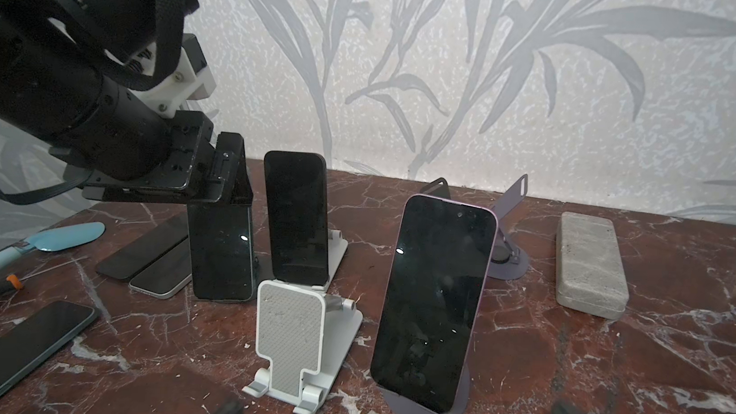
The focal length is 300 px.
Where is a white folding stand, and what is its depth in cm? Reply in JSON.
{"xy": [309, 322], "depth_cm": 24.9}
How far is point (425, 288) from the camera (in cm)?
22.7
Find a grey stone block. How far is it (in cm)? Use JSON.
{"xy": [590, 270], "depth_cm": 35.3}
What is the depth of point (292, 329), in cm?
25.4
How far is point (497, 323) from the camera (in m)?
0.341
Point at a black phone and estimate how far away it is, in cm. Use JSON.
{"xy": [441, 260], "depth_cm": 22.3}
